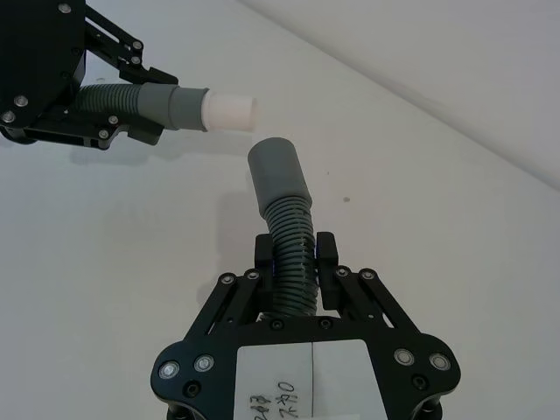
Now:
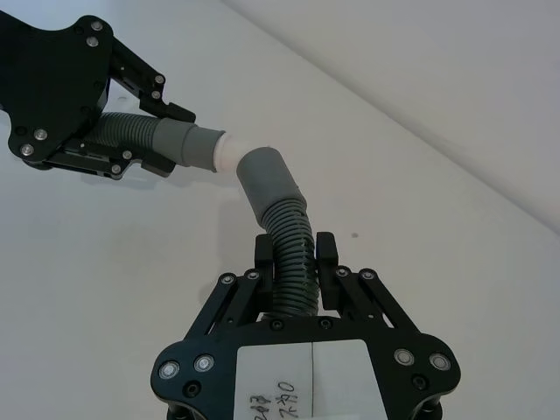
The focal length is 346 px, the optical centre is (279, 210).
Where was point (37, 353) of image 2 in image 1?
[33, 334]
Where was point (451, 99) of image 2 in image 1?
[430, 57]
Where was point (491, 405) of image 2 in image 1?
[483, 349]
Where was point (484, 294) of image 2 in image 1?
[472, 246]
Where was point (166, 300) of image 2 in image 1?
[158, 274]
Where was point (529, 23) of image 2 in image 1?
out of view
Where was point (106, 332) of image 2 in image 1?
[100, 310]
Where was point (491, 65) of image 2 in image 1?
[467, 17]
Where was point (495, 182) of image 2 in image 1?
[479, 138]
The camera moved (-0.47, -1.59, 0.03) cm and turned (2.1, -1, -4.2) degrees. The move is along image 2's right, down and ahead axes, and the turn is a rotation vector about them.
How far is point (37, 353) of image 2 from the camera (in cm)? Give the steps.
In image 1: (33, 334)
Lens distortion: small
With the camera's turn undone = (33, 334) rotated by (-2.1, 1, 4.2) degrees = (30, 329)
Disparity in y = 329 − 353 = -24 px
Pixels from centre = 329 − 210 = 119 px
Depth = (focal length × move down − pixels from centre × move ahead) / disparity = (346 × (-1.59) − 119 × 0.03) / (-24) = (-550.14 − 3.57) / (-24) = -553.71 / (-24) = 23.1 cm
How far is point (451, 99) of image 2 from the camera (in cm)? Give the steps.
In image 1: (430, 57)
Lens distortion: small
With the camera's turn undone = (430, 57) rotated by (-2.1, 1, 4.2) degrees = (445, 82)
Disparity in y = 82 − 99 = -17 px
Pixels from centre = 82 − 210 = -128 px
Depth = (focal length × move down − pixels from centre × move ahead) / disparity = (346 × (-1.59) − (-128) × 0.03) / (-17) = (-550.14 − (-3.84)) / (-17) = -546.3 / (-17) = 32.1 cm
